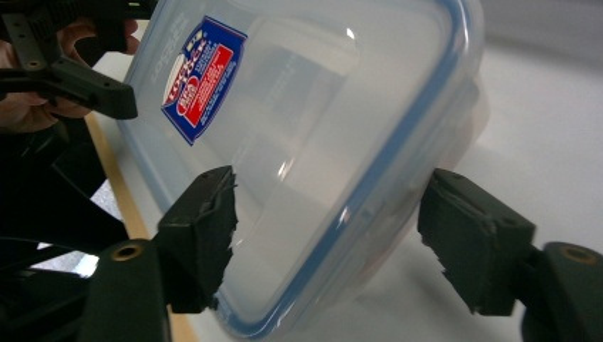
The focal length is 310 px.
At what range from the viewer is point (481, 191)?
8.5 centimetres

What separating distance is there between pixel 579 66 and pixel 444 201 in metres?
0.119

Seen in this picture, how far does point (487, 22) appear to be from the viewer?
17.2 cm

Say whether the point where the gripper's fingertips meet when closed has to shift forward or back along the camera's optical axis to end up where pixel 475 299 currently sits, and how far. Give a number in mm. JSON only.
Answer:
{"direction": "back", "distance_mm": 38}

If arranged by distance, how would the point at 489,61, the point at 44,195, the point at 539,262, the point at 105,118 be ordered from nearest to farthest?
the point at 539,262, the point at 489,61, the point at 105,118, the point at 44,195

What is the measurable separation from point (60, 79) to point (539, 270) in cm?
23.5

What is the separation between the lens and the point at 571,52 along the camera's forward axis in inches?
5.73

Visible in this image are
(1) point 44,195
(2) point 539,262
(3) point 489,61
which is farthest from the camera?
(1) point 44,195

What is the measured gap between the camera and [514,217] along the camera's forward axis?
0.234ft

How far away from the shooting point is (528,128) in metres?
0.141

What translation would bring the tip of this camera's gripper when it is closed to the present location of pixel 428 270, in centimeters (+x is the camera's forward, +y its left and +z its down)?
(2.6, -4.8, 3.8)

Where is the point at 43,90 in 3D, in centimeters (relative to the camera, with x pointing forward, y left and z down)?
(18.2, 15.3, -4.7)

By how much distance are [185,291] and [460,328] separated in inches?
4.36

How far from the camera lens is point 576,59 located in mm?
143

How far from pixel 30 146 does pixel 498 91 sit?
43.1cm

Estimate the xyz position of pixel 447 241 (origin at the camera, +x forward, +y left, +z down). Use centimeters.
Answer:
(8.6, -4.1, 2.0)

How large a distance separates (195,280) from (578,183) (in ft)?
0.488

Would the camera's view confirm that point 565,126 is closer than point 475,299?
No

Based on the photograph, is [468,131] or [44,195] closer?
[468,131]

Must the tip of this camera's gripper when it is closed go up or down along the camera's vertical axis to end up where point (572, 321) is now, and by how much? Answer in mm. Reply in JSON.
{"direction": "down", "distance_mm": 19}

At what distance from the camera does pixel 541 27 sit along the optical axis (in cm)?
15.7

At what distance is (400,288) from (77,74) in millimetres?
209

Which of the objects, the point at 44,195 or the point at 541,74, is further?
the point at 44,195

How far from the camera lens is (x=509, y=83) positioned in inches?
6.04

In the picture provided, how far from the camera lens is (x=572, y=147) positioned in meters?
0.131

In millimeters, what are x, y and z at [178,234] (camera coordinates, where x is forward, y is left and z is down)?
(70, 28, 15)

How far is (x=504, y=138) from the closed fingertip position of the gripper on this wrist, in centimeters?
9.5
